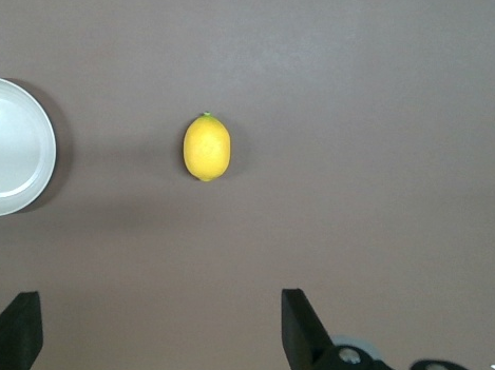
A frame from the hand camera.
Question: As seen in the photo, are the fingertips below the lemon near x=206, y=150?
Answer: Yes.

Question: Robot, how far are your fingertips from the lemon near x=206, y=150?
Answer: About 14.5 inches.

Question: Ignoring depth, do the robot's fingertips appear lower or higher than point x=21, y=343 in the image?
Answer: Higher.

